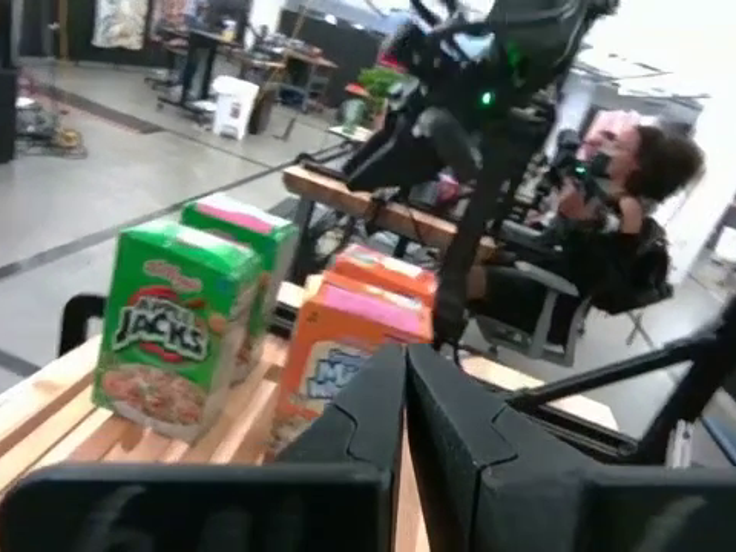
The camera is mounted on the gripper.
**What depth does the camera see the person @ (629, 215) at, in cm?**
173.2 centimetres.

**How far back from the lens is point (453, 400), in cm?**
7.7 centimetres.

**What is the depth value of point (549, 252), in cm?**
180.0 centimetres.

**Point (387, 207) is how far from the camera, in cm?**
171.2 centimetres.

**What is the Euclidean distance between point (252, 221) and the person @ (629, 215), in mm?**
1714 millimetres.

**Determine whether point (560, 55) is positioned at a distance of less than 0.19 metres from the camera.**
No.

